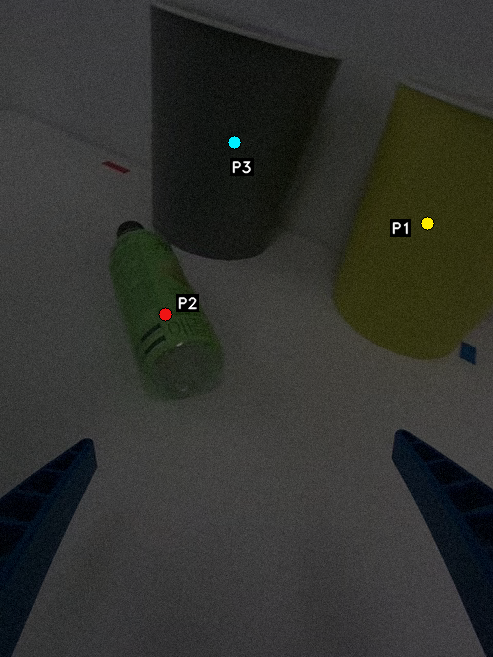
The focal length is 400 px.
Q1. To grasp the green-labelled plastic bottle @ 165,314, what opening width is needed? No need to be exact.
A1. From the image, the width of the green-labelled plastic bottle @ 165,314 is estimated at 0.06 m.

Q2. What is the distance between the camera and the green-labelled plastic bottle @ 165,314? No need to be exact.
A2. From where the picture was taken, the green-labelled plastic bottle @ 165,314 is about 0.30 m away.

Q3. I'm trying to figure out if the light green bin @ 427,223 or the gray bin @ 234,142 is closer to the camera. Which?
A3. In the depth comparison of the light green bin @ 427,223 and the gray bin @ 234,142, the closer one is the light green bin.

